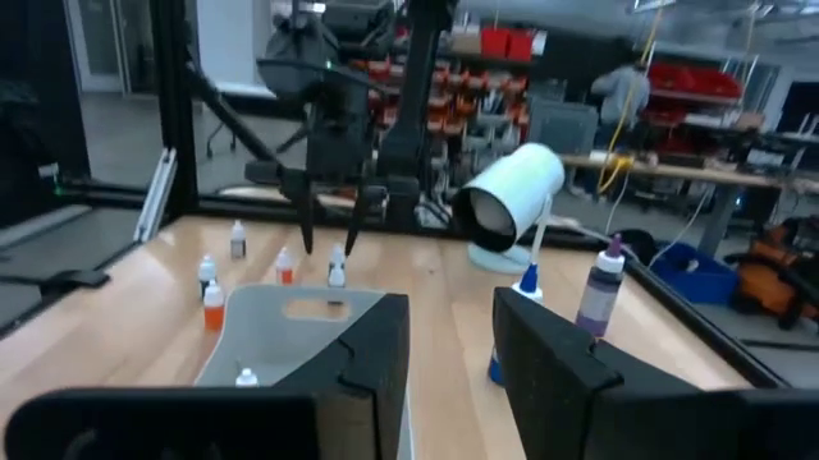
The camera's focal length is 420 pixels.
Operator: What is the distance that the fingertips are from the grey tray at (271, 340)?
A. 43 mm
B. 296 mm
C. 81 mm
D. 155 mm
Robot: B
Operator: What is the distance that the fingertips are from the small bottle at (604, 281)?
A. 211 mm
B. 394 mm
C. 112 mm
D. 739 mm
Robot: B
Operator: What is the distance that the fingertips are from the orange bottle at (214, 298)?
A. 250 mm
B. 174 mm
C. 358 mm
D. 512 mm
Robot: C
Operator: What is the distance that the fingertips are from the white cap at (248, 376)?
A. 1216 mm
B. 553 mm
C. 252 mm
D. 2672 mm
Robot: C
